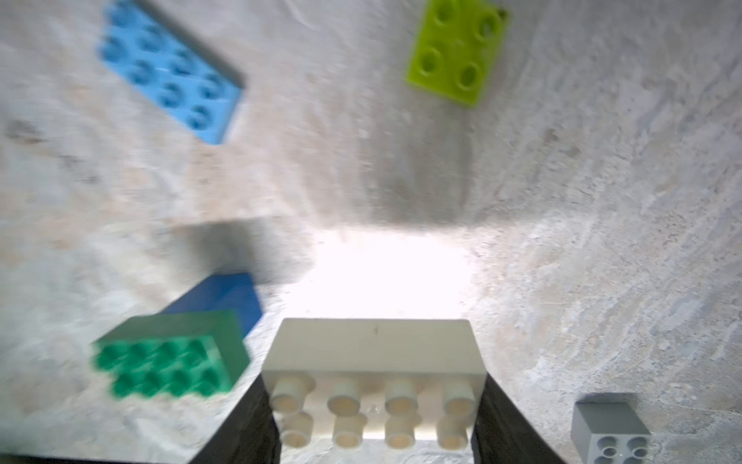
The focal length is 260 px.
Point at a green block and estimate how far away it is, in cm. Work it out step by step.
Pixel: (465, 26)
Edges: (420, 32), (495, 59)
Span in pixels = √((495 − 420)² + (59 − 32)²) = 80 px
Real span ≈ 3.0 cm
Distance = focal length × real span / span in pixels = 260 × 3.0 / 80 = 9.8 cm
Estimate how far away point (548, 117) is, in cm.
12.1
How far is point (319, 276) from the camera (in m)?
0.16
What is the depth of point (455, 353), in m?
0.08
